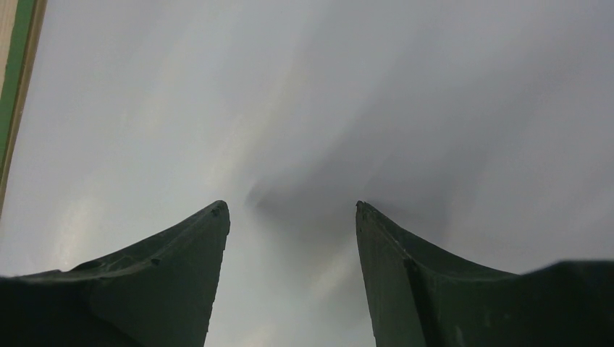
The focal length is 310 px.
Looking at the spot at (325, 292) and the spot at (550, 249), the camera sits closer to the spot at (550, 249).
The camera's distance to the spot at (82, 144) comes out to 188 mm.
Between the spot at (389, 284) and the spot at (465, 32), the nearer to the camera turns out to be the spot at (389, 284).
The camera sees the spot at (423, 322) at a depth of 67 mm.
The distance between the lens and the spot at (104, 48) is 169 mm.
